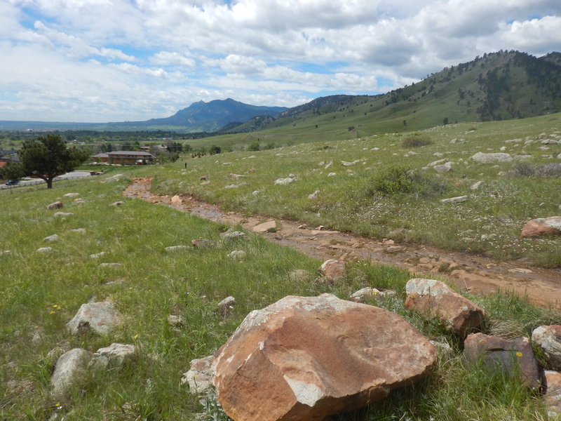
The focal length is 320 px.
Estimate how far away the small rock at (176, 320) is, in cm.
521.5
